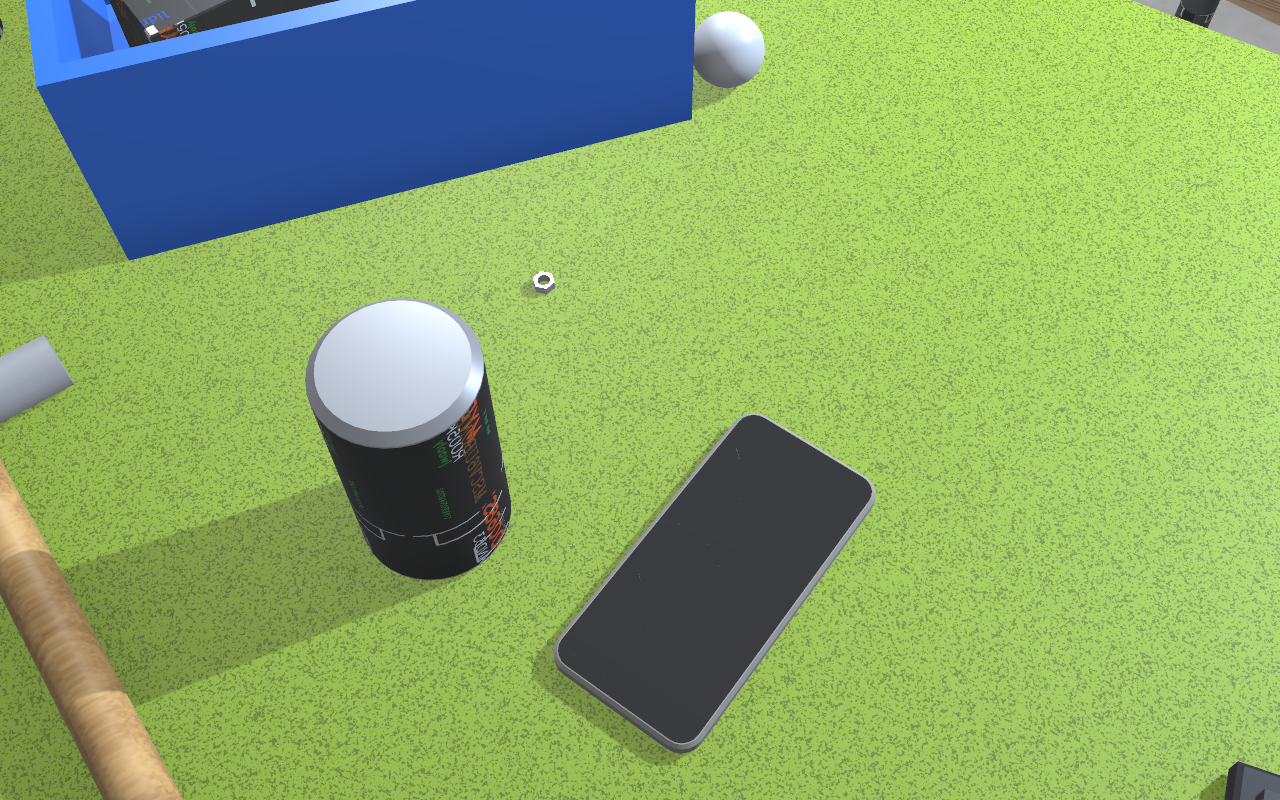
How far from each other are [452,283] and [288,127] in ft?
0.350

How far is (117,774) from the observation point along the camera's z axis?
0.512 metres

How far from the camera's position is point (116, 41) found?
75.5 centimetres

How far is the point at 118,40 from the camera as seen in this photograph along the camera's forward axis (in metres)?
0.756

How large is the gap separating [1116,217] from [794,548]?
259mm

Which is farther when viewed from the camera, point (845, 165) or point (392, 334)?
point (845, 165)

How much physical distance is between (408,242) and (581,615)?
0.743 feet

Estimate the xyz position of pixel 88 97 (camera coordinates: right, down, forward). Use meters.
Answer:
(-0.241, -0.132, 0.588)

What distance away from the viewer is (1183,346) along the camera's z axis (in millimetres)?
644

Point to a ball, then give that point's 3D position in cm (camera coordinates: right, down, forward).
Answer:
(728, 49), at (4.6, -18.4, 70.5)

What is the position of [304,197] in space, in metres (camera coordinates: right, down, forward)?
(-0.169, -0.102, 0.679)

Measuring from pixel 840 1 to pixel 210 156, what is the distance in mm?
364

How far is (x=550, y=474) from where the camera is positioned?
0.609 meters

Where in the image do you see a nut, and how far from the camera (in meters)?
(541, 278), 0.665 meters

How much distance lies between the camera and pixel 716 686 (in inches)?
21.53

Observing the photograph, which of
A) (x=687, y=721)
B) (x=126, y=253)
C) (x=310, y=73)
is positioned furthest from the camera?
(x=126, y=253)

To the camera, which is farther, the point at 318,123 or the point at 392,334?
the point at 318,123

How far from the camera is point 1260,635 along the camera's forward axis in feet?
1.855

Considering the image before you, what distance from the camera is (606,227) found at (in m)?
0.685
